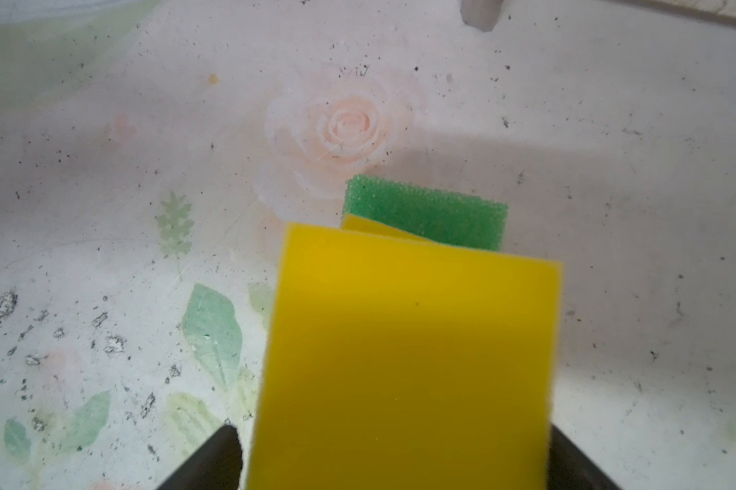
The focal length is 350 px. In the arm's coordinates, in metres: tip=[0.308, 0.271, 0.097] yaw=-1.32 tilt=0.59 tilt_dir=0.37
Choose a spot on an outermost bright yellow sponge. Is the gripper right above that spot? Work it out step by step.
Outermost bright yellow sponge: pixel (400, 429)
Spot straight below the gripper: (381, 445)
Gap right in the picture ≈ 0.006 m
Gap up in the picture ≈ 0.008 m
Picture right, in the arm's axes = (cos(yaw), sin(yaw)) = (cos(-1.32), sin(-1.32)) = (0.248, -0.969)
Picture up, in the arm's axes = (-sin(yaw), cos(yaw)) = (0.969, 0.248)
Move = gap right · picture right + gap up · picture up = 0.006 · (0.248, -0.969) + 0.008 · (0.969, 0.248) = (0.009, -0.004) m
Goal = tip + move = (0.308, 0.271) + (0.009, -0.004) = (0.317, 0.267) m
Distance to move = √(0.009² + (-0.004)²) = 0.010 m
Lined up (within 0.02 m)? 0.010 < 0.02, so yes
